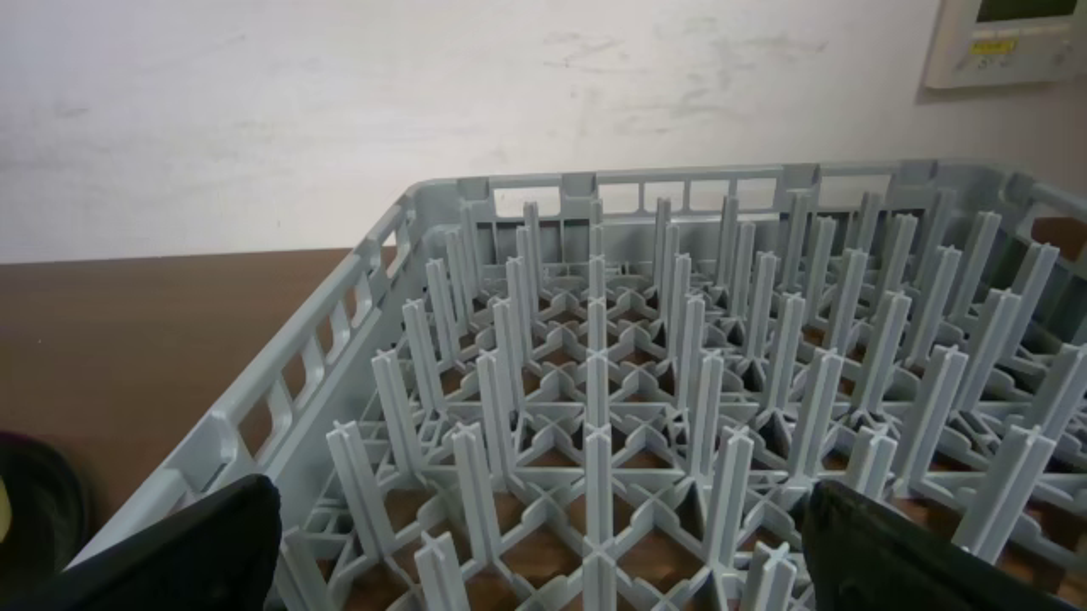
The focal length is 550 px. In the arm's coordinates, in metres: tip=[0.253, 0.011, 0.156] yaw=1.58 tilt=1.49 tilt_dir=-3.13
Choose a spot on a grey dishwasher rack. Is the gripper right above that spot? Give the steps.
Grey dishwasher rack: at (340, 367)
Going straight down, the gripper lands: below the picture
Error right in the picture ≈ -0.131 m
Error up in the picture ≈ 0.210 m
Picture right, in the arm's axes = (cos(yaw), sin(yaw)) = (cos(1.58), sin(1.58)) = (-0.009, 1.000)
Picture up, in the arm's axes = (-sin(yaw), cos(yaw)) = (-1.000, -0.009)
Move = error right × picture right + error up × picture up = -0.131 × (-0.009, 1.000) + 0.210 × (-1.000, -0.009) = (-0.209, -0.133) m
Target = tip + move = (0.253, 0.011) + (-0.209, -0.133) = (0.044, -0.122) m
Length of the move = √((-0.209)² + (-0.133)²) = 0.248 m
Lined up (within 0.02 m)? 0.248 ≥ 0.02, so no
